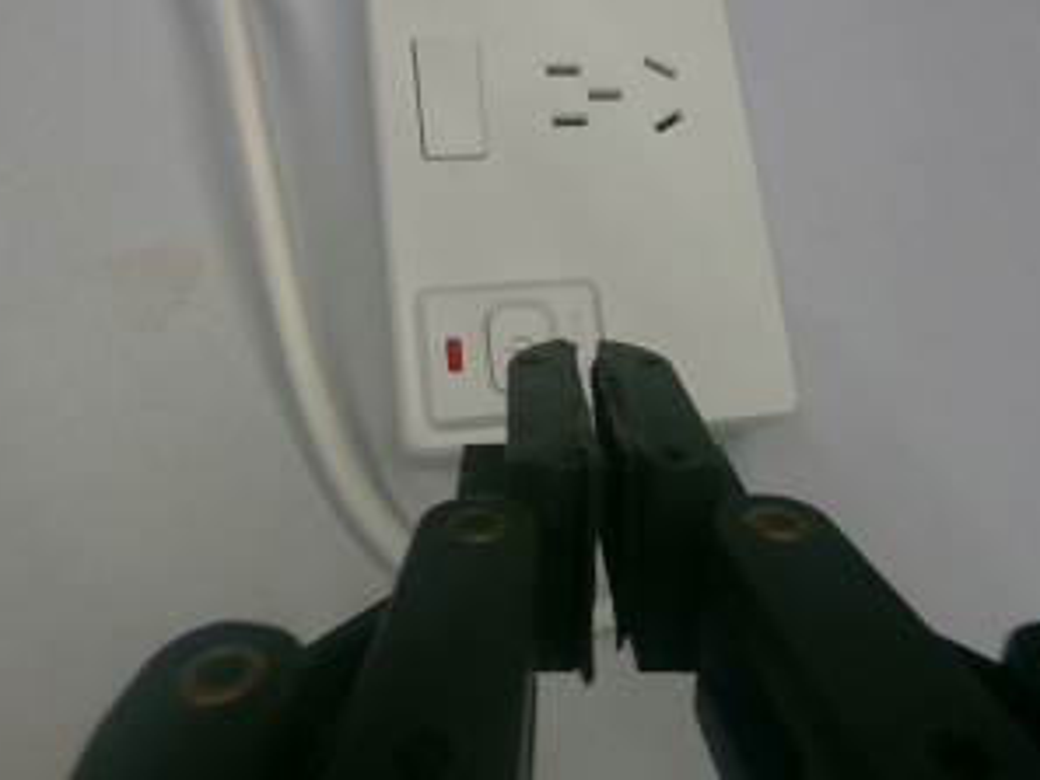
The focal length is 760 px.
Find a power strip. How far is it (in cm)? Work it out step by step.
Position in the image: (600, 187)
Edge pixels: (383, 200), (753, 168)
Apparent size = √((753 - 383)² + (200 - 168)²) = 371 px
Real size ≈ 8.3 cm
Distance from the camera = focal length · real size / apparent size = 760 · 8.3 / 371 = 17.0 cm
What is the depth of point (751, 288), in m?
0.17
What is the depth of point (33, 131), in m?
0.17
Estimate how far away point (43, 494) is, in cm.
15.8
